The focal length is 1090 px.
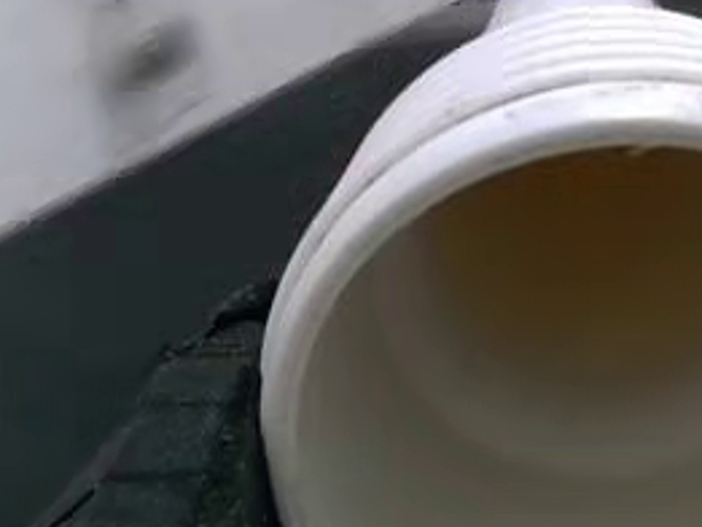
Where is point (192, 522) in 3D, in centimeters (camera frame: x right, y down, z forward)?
(-0.9, 1.5, 6.8)

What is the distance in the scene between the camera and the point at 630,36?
74 mm

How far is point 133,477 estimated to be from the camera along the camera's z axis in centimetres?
7.1

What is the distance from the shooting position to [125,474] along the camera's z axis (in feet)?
0.23

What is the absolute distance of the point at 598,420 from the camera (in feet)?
0.34

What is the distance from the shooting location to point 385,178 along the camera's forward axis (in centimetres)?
6.8

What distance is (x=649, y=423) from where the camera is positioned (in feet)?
0.33

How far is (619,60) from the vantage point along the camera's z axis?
6.9 centimetres

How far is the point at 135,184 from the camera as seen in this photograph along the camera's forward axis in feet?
1.61

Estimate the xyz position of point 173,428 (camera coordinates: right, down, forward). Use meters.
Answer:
(-0.011, 0.011, 0.074)

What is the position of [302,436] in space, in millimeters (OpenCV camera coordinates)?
(-3, 12, 75)

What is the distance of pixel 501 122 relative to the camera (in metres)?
0.07
